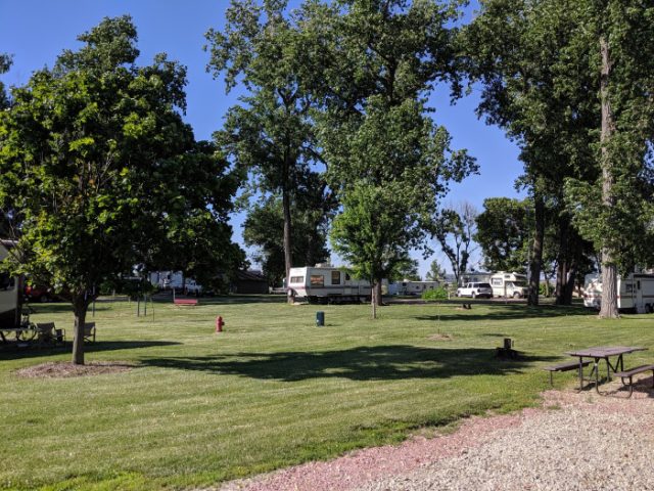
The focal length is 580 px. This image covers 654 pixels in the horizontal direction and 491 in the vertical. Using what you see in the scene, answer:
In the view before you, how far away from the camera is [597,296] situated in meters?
36.5

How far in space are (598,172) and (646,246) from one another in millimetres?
9313

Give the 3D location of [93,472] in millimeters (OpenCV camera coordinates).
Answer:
(-2250, 2181, 5570)

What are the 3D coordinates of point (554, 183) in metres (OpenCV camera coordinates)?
(14.04, -3.82, 35.69)

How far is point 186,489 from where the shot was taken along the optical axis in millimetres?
5199

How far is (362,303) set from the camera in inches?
1785

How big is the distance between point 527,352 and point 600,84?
19.3 meters

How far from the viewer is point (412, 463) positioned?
596 cm

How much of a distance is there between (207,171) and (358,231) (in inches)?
582

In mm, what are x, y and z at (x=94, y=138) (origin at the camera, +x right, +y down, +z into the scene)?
(-4515, -2074, 11227)

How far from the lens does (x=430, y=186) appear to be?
1208 inches

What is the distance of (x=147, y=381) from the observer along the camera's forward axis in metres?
10.6

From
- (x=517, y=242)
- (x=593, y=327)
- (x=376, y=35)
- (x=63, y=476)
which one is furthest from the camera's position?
(x=517, y=242)

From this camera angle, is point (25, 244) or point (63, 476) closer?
point (63, 476)

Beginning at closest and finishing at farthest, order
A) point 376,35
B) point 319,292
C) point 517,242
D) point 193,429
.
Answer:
point 193,429 < point 376,35 < point 319,292 < point 517,242

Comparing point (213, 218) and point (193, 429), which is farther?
point (213, 218)

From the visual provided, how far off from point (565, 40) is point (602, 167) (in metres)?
9.36

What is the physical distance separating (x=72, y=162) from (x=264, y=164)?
33.6m

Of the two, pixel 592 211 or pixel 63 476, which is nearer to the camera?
pixel 63 476

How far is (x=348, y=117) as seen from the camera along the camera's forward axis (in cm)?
3628

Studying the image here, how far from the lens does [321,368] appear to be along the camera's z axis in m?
12.2

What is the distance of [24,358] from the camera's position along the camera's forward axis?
45.6 ft

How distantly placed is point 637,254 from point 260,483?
23.0 m
